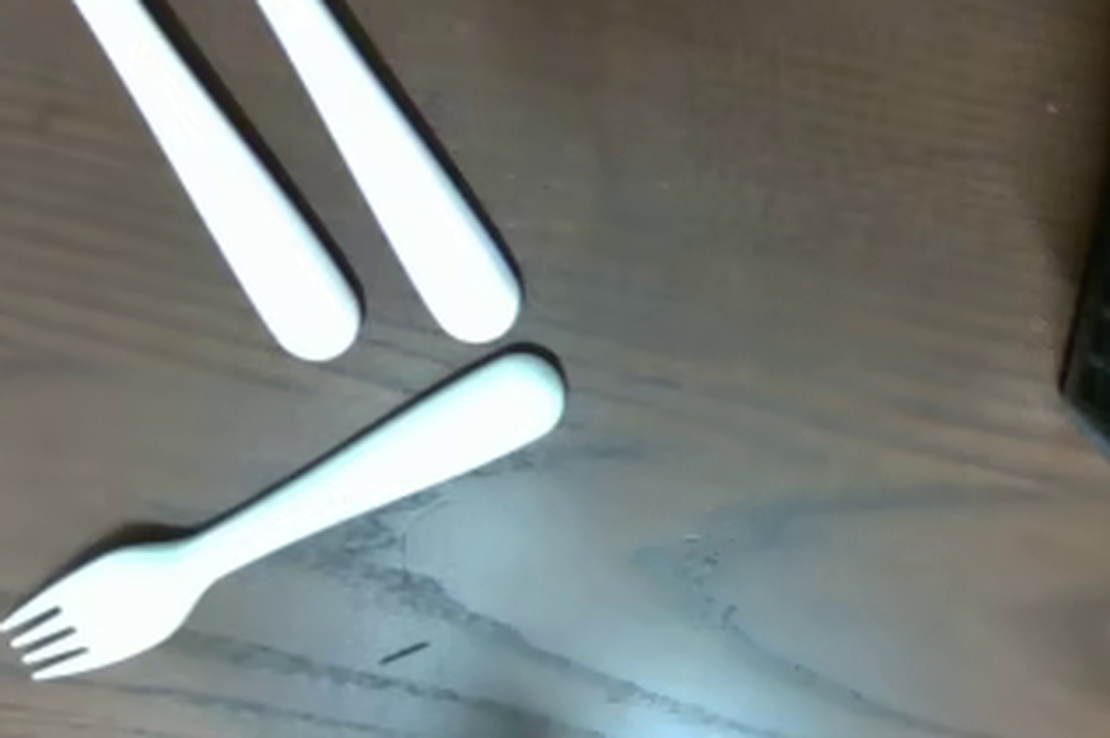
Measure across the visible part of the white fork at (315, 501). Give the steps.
Physical size ~ 16.1 cm
Endpoints: (17, 651), (562, 379)
Size in the image = sqrt((562 - 17)**2 + (651 - 379)**2) = 609 px
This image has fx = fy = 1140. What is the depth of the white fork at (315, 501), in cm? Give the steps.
Distance from the camera = focal length * physical size / size in the image = 1140 * 16.1 / 609 = 30.1 cm
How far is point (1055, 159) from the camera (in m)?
0.29
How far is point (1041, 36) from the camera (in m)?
0.28
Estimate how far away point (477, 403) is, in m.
0.29
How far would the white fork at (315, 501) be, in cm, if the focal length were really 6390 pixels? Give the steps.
Distance from the camera = focal length * physical size / size in the image = 6390 * 16.1 / 609 = 168.9 cm
